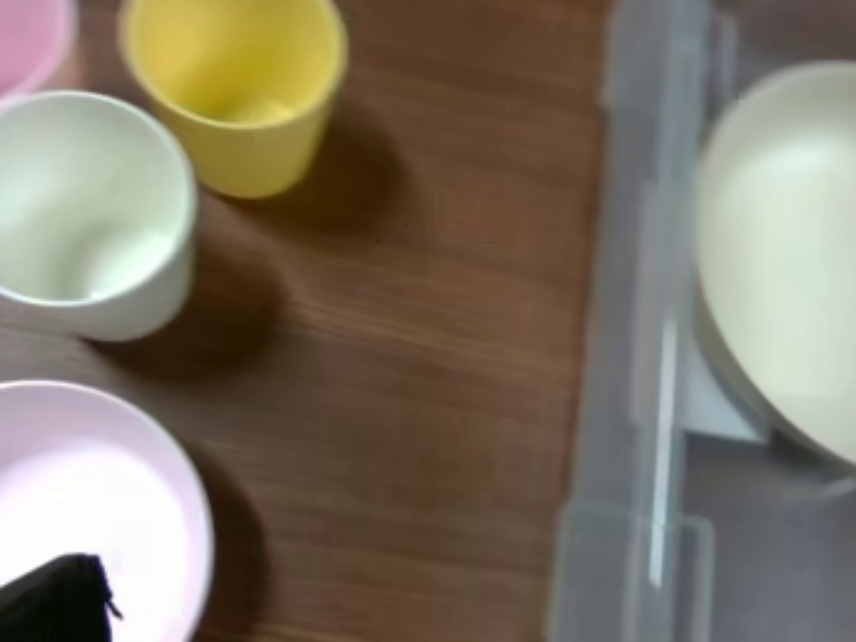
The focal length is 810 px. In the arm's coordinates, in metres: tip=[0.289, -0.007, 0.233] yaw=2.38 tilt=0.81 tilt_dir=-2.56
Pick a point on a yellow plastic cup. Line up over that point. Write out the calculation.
Yellow plastic cup: pixel (232, 26)
Spot straight below the gripper: (356, 587)
Gap right in the picture ≈ -0.068 m
Gap up in the picture ≈ 0.218 m
Picture right, in the arm's axes = (cos(yaw), sin(yaw)) = (cos(2.38), sin(2.38)) = (-0.724, 0.690)
Picture up, in the arm's axes = (-sin(yaw), cos(yaw)) = (-0.690, -0.724)
Move = gap right × picture right + gap up × picture up = -0.068 × (-0.724, 0.690) + 0.218 × (-0.690, -0.724) = (-0.101, -0.205) m
Target = tip + move = (0.289, -0.007) + (-0.101, -0.205) = (0.188, -0.212) m
Length of the move = √((-0.101)² + (-0.205)²) = 0.229 m
Lined up before the move (within 0.02 m)? 0.229 ≥ 0.02, so no
